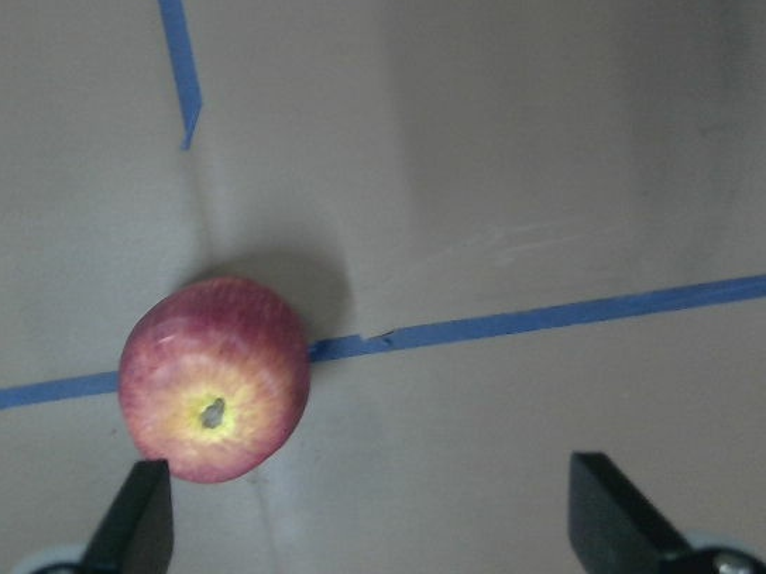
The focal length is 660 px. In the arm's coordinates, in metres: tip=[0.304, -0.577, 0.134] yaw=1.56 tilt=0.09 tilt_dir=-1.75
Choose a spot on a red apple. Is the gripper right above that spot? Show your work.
Red apple: at (216, 375)
Going straight down, the gripper lands at: (372, 336)
Offset right in the picture ≈ -0.056 m
Offset up in the picture ≈ 0.000 m
Picture right, in the arm's axes = (cos(yaw), sin(yaw)) = (cos(1.56), sin(1.56)) = (0.011, 1.000)
Picture up, in the arm's axes = (-sin(yaw), cos(yaw)) = (-1.000, 0.011)
Move = offset right × picture right + offset up × picture up = -0.056 × (0.011, 1.000) + 0.000 × (-1.000, 0.011) = (-0.001, -0.056) m
Goal = tip + move = (0.304, -0.577) + (-0.001, -0.056) = (0.303, -0.633) m
Length of the move = √((-0.001)² + (-0.056)²) = 0.056 m
Lined up (within 0.02 m)? 0.056 ≥ 0.02, so no
